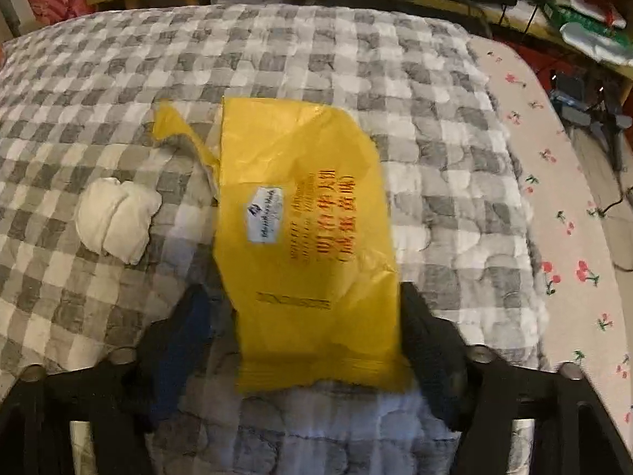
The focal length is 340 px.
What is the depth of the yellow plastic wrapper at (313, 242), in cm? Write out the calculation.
Real size ≈ 6.1 cm
Edge pixels: (214, 257), (391, 231)
Apparent size = √((391 - 214)² + (257 - 231)²) = 179 px
Distance from the camera = focal length · real size / apparent size = 340 · 6.1 / 179 = 11.6 cm
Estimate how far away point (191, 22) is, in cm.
23.1
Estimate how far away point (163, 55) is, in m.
0.207
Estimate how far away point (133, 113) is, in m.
0.176
